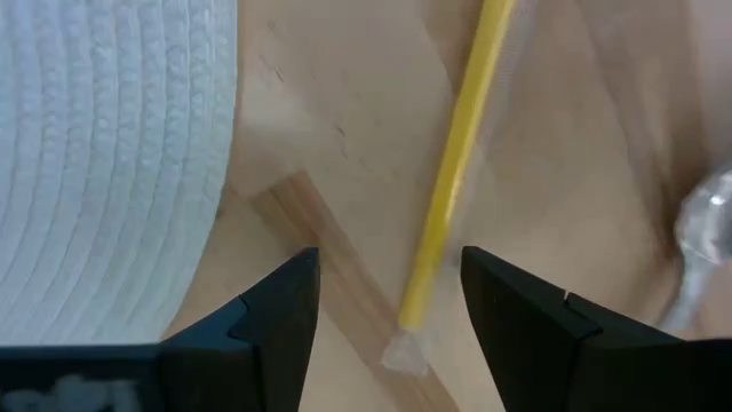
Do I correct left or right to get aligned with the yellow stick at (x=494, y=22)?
Hmm, right.
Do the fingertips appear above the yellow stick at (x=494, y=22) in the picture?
No.
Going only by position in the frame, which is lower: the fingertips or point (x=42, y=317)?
In the frame, point (x=42, y=317) appears lower than the fingertips.
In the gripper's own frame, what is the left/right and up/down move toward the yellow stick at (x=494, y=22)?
Move 23 mm to the right and 66 mm up.
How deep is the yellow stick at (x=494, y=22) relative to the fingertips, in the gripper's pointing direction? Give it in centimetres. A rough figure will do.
Roughly 1 centimetre ahead of the tips.
